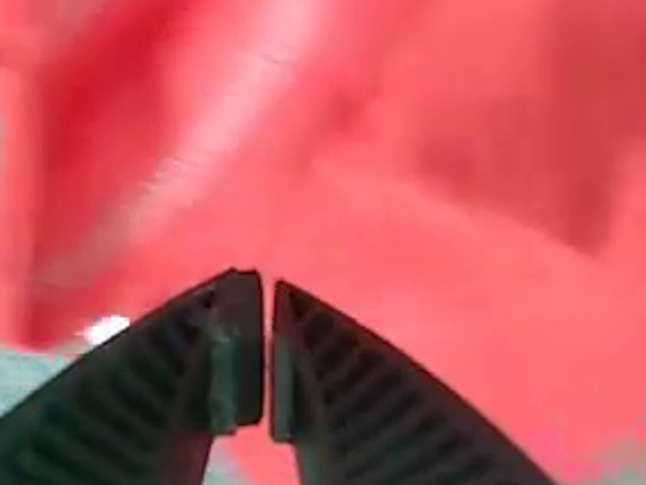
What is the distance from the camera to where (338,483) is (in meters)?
0.099

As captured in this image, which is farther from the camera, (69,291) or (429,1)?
(69,291)

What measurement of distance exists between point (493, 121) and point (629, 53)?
0.093ft

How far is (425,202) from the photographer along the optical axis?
0.211 m

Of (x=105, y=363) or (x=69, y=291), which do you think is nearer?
(x=105, y=363)

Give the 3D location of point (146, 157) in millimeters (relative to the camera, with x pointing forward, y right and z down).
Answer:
(206, -36, -17)

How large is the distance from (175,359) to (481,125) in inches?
4.00

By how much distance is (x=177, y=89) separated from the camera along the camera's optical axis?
0.649ft

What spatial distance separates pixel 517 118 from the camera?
0.197 metres

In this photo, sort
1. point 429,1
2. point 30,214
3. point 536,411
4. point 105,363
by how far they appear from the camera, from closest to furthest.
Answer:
point 105,363, point 429,1, point 30,214, point 536,411

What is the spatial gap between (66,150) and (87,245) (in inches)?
0.93

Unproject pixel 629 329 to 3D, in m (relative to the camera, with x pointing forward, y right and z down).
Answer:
(0.227, 0.067, 0.019)

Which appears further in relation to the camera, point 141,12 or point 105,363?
point 141,12

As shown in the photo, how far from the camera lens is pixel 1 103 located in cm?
19.9

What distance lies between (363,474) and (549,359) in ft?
0.463

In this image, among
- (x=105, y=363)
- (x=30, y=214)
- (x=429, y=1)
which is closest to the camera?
(x=105, y=363)

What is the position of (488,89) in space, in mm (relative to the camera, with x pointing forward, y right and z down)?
(195, 32, -29)

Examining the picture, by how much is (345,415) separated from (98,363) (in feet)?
0.090

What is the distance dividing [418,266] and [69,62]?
0.275ft

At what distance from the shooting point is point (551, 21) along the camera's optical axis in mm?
188

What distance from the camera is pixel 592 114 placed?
0.647 feet

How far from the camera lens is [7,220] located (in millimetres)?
216

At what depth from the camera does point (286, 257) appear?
219mm
